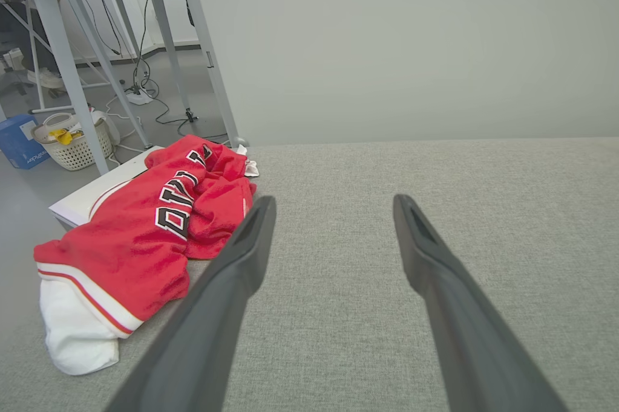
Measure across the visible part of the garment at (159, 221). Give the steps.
Actual size ≈ 23.7 cm
Endpoints: (45, 336), (231, 150)
Size in pixels = √((231 − 45)² + (336 − 150)²) = 263 px
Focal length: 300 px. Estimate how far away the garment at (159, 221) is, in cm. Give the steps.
Distance from the camera = focal length × actual size ÷ size in pixels = 300 × 23.7 ÷ 263 = 27.0 cm
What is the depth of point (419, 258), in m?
0.079
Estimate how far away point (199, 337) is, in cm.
6.2
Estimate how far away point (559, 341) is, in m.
0.193
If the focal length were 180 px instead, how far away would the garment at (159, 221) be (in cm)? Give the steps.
Distance from the camera = focal length × actual size ÷ size in pixels = 180 × 23.7 ÷ 263 = 16.2 cm
